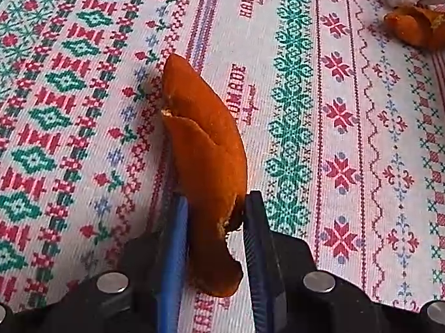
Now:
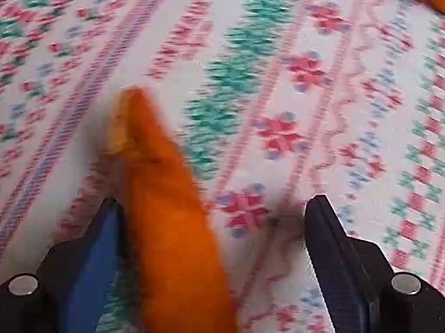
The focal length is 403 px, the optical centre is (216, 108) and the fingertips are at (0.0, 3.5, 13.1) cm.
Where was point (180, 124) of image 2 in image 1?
[267, 183]
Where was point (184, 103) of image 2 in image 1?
[263, 163]
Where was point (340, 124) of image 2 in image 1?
[374, 153]
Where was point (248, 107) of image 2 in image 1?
[311, 156]
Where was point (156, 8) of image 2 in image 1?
[205, 74]
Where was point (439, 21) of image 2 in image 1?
[407, 51]
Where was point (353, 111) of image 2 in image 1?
[379, 140]
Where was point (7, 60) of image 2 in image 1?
[78, 114]
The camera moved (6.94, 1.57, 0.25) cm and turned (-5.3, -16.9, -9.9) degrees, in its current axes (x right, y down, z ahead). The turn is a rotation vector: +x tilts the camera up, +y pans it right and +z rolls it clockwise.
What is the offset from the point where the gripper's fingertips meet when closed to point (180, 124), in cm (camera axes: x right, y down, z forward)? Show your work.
In image 1: (267, 183)
Lens distortion: small
Corrected for the turn = (267, 183) rotated by (5.3, 16.9, 9.9) degrees = (382, 168)
Disparity in x = 382 − 180 = 202 px
Pixels from centre = 382 − 216 = 166 px
Depth = (focal length × move right − pixels from centre × move ahead) ÷ disparity = (403 × 6.94 − 166 × 0.25) ÷ 202 = (2796.82 − 41.5) ÷ 202 = 2755.32 ÷ 202 = 13.6 cm
Right of the camera = (x − centre x) × depth ÷ focal length = (180 − 216) × 13.6 ÷ 403 = -1.2 cm
Down from the camera = (y − centre y) × depth ÷ focal length = (124 − 108) × 13.6 ÷ 403 = 0.5 cm
Offset = (right, down, depth) − fingertips = (-1.2, 0.5, 13.6) − (0.0, 3.5, 13.1) = (-1.2, -3.0, 0.5) cm
Between the fingers? no
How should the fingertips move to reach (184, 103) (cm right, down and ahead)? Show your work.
In image 1: (263, 163)
Lens distortion: small
Corrected for the turn = (263, 163) rotated by (5.3, 16.9, 9.9) degrees = (382, 147)
Disparity in x = 382 − 184 = 198 px
Pixels from centre = 382 − 216 = 166 px
Depth = (focal length × move right − pixels from centre × move ahead) ÷ disparity = (403 × 6.94 − 166 × 0.25) ÷ 198 = (2796.82 − 41.5) ÷ 198 = 2755.32 ÷ 198 = 13.9 cm
Right of the camera = (x − centre x) × depth ÷ focal length = (184 − 216) × 13.9 ÷ 403 = -1.1 cm
Down from the camera = (y − centre y) × depth ÷ focal length = (103 − 108) × 13.9 ÷ 403 = -0.2 cm
Offset = (right, down, depth) − fingertips = (-1.1, -0.2, 13.9) − (0.0, 3.5, 13.1) = (-1.1, -3.7, 0.8) cm
Between the fingers? no
